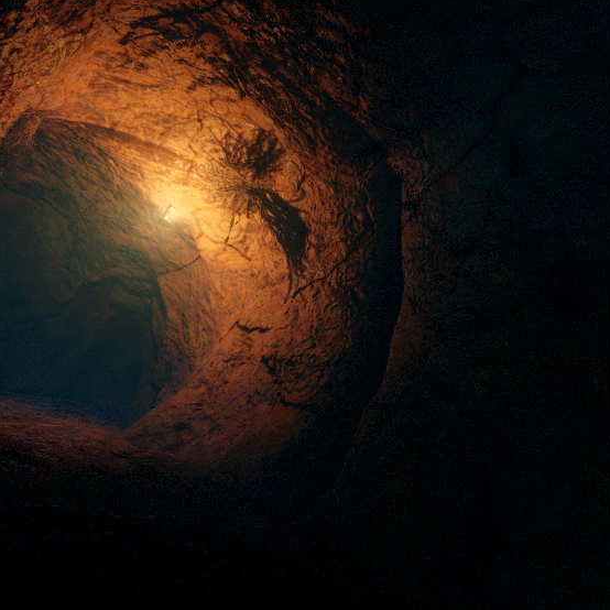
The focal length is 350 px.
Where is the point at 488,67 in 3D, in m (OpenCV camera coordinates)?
(1.90, -2.45, 3.71)

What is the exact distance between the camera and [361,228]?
5283 mm

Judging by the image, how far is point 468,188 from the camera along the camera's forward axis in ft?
13.5

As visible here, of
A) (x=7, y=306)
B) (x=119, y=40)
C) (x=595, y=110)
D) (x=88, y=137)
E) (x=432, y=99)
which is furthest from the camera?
(x=7, y=306)

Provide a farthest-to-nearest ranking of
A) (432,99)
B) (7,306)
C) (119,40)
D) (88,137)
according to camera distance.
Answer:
(7,306) > (88,137) > (119,40) > (432,99)

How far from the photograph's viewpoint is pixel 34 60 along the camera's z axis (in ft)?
12.3

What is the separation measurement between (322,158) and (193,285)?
198 inches

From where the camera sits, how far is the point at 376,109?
4.23m

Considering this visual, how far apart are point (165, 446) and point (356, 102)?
5.60 meters

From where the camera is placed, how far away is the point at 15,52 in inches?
140

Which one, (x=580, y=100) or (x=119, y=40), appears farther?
(x=119, y=40)

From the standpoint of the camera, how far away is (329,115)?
4.50m

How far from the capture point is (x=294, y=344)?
205 inches

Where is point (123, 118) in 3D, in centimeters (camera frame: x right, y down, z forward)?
(-309, -318, 630)

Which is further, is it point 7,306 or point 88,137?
point 7,306

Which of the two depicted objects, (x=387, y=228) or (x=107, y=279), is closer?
(x=387, y=228)

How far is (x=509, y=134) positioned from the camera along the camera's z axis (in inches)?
151

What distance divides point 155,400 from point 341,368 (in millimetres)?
5454

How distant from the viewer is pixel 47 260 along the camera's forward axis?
9.29 m

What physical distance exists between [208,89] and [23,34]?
83.3 inches

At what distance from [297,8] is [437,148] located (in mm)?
2094

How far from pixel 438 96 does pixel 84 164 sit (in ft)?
22.5

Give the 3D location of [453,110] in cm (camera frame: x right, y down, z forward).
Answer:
(168, -219, 404)
